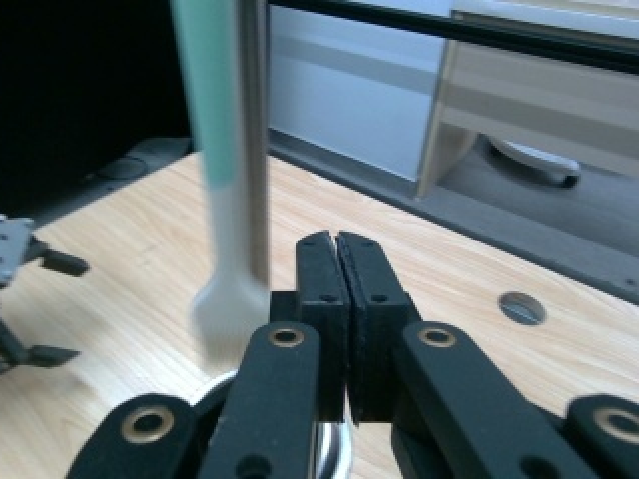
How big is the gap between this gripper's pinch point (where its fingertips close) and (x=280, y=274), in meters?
0.407

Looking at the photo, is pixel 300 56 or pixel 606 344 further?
pixel 300 56

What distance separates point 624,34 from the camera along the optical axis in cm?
106.3

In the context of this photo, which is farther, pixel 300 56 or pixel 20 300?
pixel 300 56

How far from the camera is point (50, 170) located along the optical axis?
1.517 meters

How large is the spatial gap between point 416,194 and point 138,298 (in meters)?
1.387

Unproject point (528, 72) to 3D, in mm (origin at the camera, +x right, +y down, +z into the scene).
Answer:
(608, -488, 1295)

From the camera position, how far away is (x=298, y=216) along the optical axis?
1.990 ft

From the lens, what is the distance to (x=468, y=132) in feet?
6.262

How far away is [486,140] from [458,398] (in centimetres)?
225.4

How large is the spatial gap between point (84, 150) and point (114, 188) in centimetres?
17.5

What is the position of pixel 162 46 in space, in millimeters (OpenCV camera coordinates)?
(-631, -774, 1703)

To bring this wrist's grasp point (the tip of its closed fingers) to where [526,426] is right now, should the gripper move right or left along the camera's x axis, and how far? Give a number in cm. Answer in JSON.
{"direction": "right", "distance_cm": 2.2}

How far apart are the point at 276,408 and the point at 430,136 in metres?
1.607

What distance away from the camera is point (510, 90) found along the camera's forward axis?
4.419 ft

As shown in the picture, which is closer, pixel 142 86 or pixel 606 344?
pixel 606 344

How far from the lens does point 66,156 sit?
1.545m

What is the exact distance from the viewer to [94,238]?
0.551 m

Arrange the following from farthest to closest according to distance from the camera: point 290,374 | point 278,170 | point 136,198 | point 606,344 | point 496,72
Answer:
point 496,72
point 278,170
point 136,198
point 606,344
point 290,374

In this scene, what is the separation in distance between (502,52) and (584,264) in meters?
0.729

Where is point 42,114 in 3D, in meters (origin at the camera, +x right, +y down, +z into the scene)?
(-0.938, -0.423, 1.413)

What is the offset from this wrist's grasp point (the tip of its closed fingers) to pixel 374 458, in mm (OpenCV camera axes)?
(41, 172, 242)

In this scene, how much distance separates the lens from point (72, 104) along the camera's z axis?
1.488 metres

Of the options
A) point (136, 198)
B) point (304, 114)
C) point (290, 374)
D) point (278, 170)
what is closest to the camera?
point (290, 374)

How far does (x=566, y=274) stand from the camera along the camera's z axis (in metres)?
1.417

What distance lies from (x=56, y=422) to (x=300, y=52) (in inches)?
62.03

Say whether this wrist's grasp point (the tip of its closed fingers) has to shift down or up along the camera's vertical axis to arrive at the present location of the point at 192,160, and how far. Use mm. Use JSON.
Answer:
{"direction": "up", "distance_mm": 138}
